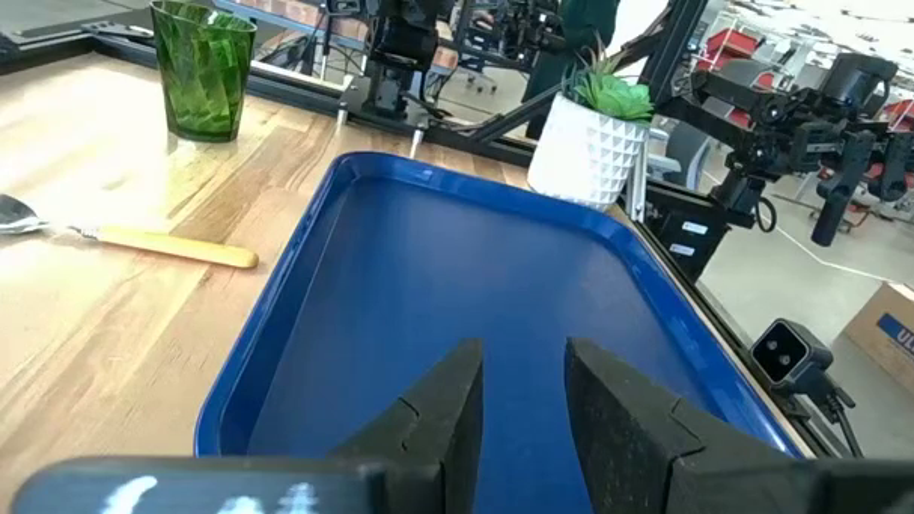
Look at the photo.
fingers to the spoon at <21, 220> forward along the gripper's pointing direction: 0.202 m
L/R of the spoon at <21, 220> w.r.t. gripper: left
